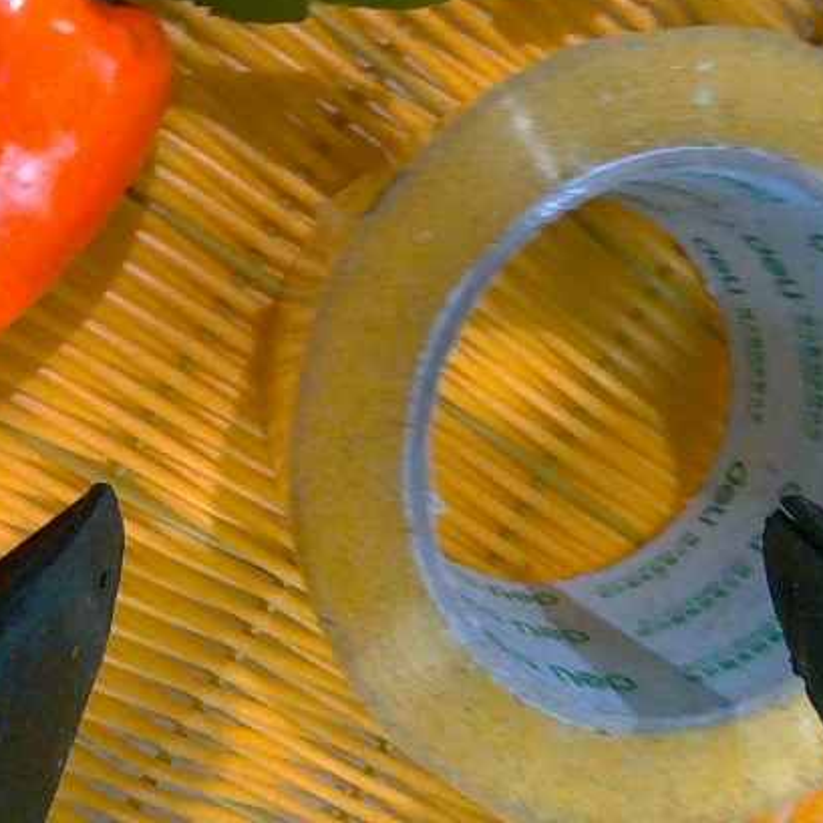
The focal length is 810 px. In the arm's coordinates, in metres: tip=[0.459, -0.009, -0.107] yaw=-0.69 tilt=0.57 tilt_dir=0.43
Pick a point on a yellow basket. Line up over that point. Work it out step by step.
Yellow basket: at (129, 379)
Where the gripper would land: (433, 520)
Error right in the image ≈ -0.037 m
Error up in the image ≈ 0.015 m
Image right, in the arm's axes = (cos(yaw), sin(yaw)) = (cos(-0.69), sin(-0.69)) = (0.771, -0.637)
Image up, in the arm's axes = (-sin(yaw), cos(yaw)) = (0.637, 0.771)
Move = error right × image right + error up × image up = -0.037 × (0.771, -0.637) + 0.015 × (0.637, 0.771) = (-0.019, 0.035) m
Goal = tip + move = (0.459, -0.009) + (-0.019, 0.035) = (0.440, 0.026) m
Distance to move = √((-0.019)² + 0.035²) = 0.040 m
Already lined up (within 0.02 m)? 0.040 ≥ 0.02, so no
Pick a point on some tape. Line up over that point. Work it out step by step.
Tape: at (626, 691)
Where the gripper would land: (433, 520)
Error right in the image ≈ 0.034 m
Error up in the image ≈ -0.028 m
Image right, in the arm's axes = (cos(yaw), sin(yaw)) = (cos(-0.69), sin(-0.69)) = (0.771, -0.637)
Image up, in the arm's axes = (-sin(yaw), cos(yaw)) = (0.637, 0.771)
Move = error right × image right + error up × image up = 0.034 × (0.771, -0.637) + (-0.028) × (0.637, 0.771) = (0.008, -0.043) m
Goal = tip + move = (0.459, -0.009) + (0.008, -0.043) = (0.467, -0.052) m
Distance to move = √(0.008² + (-0.043)²) = 0.044 m
Already lined up (within 0.02 m)? 0.044 ≥ 0.02, so no
